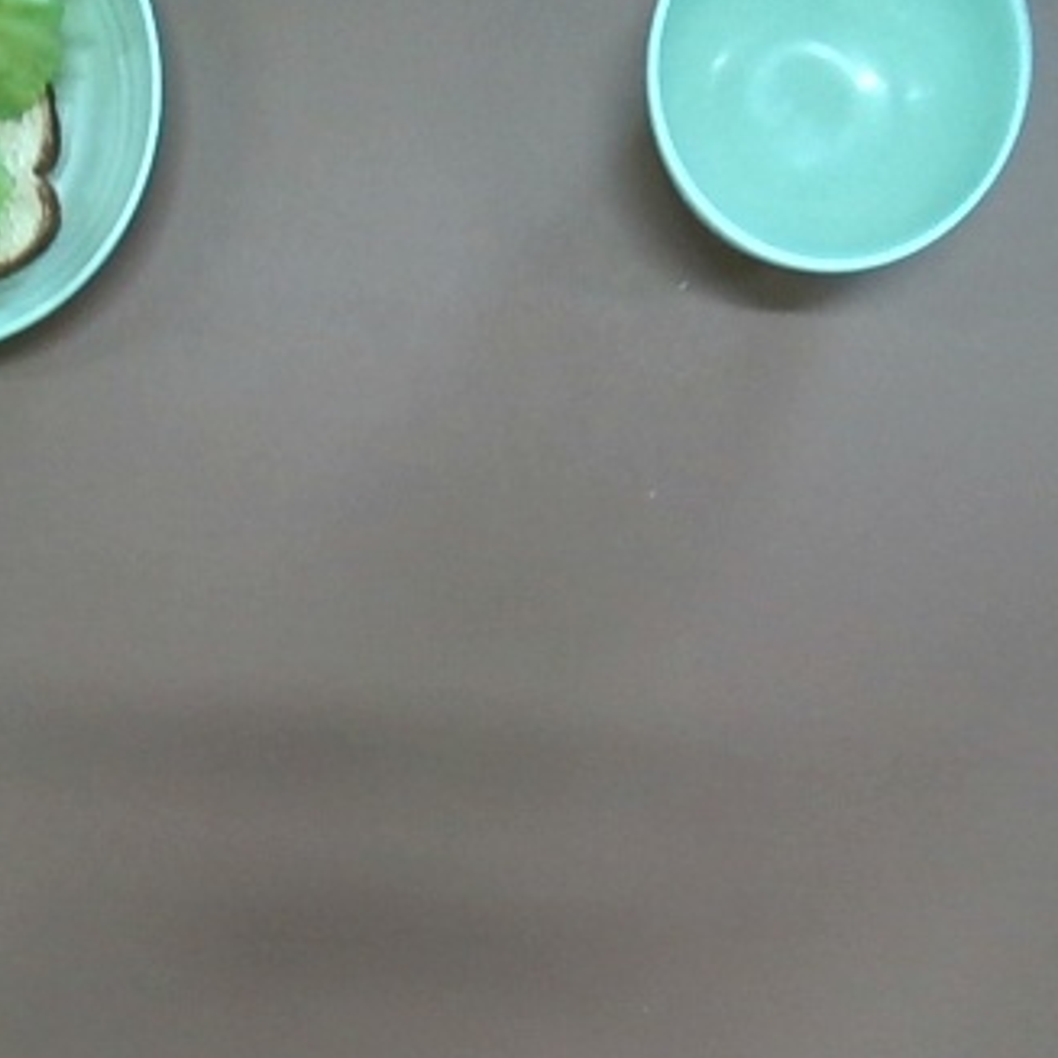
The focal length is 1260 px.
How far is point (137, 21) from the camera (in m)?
0.46
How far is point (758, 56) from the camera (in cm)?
46.5
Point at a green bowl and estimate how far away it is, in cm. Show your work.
Pixel: (839, 72)
Endpoints: (648, 100), (1027, 100)
Apparent size = 1027 - 648 = 379 px
Real size ≈ 13.2 cm
Distance = focal length · real size / apparent size = 1260 · 13.2 / 379 = 43.9 cm
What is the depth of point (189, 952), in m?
0.54
